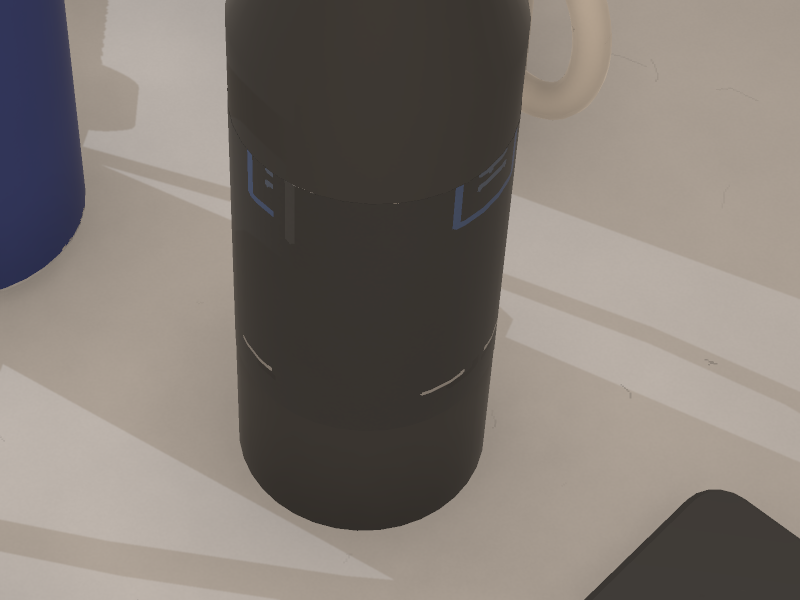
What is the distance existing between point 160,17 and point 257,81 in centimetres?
21.6

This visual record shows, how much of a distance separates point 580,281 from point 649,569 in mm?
97

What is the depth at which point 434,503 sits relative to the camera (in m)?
0.51

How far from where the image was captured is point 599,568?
20.02 inches

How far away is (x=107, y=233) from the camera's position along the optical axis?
0.57 m

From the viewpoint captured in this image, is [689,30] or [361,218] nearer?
[361,218]

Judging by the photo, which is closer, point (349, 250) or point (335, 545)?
point (349, 250)

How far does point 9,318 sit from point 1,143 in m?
0.06

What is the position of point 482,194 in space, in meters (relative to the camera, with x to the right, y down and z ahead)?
(0.017, -0.021, 0.436)

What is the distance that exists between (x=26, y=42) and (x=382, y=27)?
13.1 cm

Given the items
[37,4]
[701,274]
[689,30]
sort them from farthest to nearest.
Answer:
[689,30], [701,274], [37,4]

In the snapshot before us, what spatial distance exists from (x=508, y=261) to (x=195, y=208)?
0.08 m

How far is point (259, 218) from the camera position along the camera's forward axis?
0.44m

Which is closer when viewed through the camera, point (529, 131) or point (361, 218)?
point (361, 218)

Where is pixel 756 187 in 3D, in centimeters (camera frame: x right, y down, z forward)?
(9.6, -3.0, 58.8)

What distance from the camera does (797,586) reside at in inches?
19.41

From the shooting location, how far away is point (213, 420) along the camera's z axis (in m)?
0.53

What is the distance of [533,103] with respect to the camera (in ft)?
1.86

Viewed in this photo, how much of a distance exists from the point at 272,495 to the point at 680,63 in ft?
0.61

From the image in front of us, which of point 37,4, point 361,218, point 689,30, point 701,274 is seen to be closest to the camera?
point 361,218

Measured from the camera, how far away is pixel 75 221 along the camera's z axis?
1.837 ft

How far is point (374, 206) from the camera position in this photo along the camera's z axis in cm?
42.4

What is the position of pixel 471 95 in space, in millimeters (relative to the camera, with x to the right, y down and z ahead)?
(13, -39, 410)
